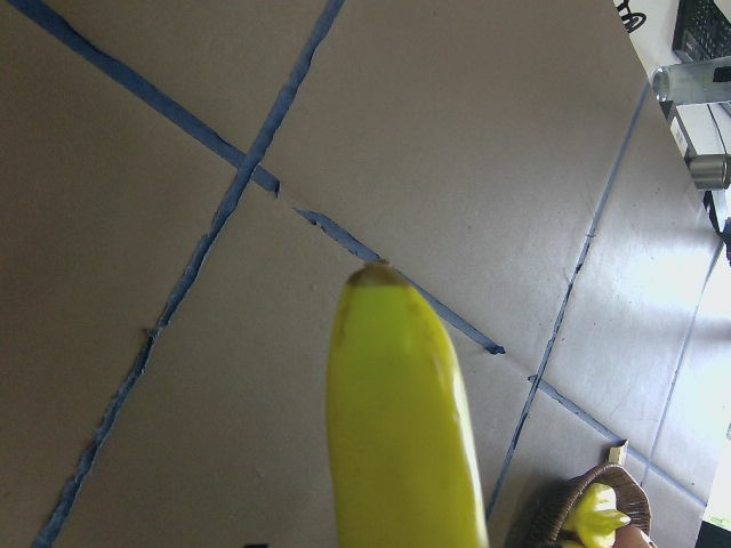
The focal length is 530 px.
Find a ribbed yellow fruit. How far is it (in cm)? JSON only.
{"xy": [400, 428], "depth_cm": 13.6}
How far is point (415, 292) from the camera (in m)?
0.159
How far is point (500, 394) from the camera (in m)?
0.519
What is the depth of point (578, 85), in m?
0.545
